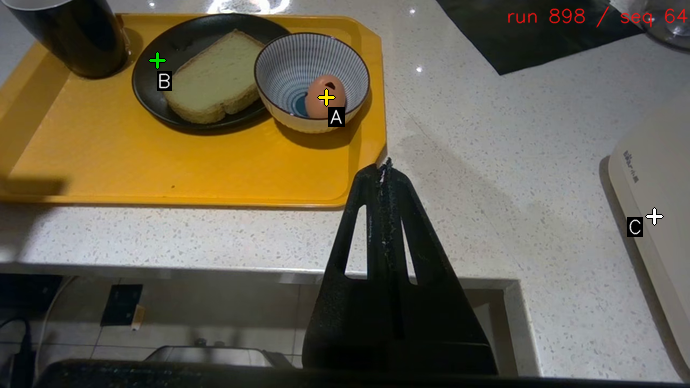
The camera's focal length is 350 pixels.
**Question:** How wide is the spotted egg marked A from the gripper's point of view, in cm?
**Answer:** Approx. 4.2 cm

